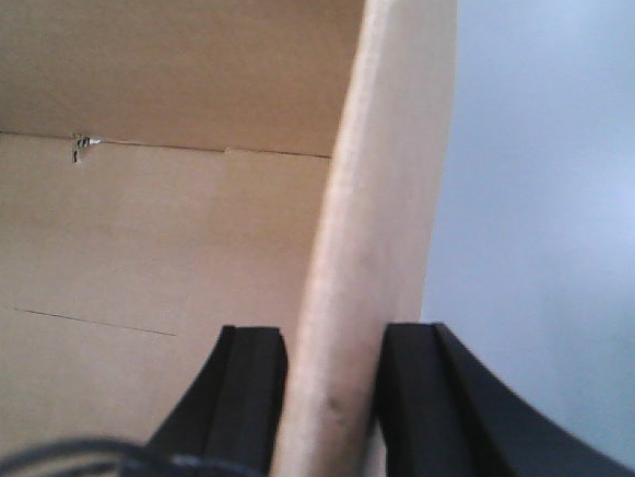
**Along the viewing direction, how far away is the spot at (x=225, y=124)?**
About 31.9 cm.

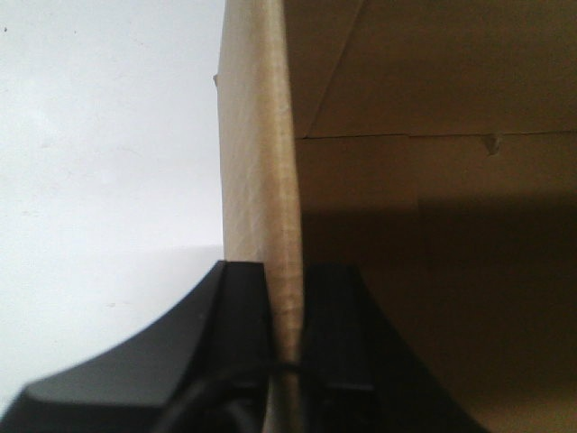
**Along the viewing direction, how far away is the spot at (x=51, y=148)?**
About 39.2 cm.

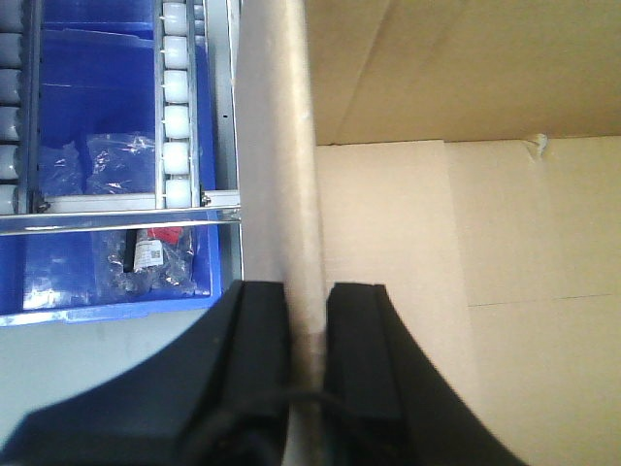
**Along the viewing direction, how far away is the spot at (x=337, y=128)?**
About 32.0 cm.

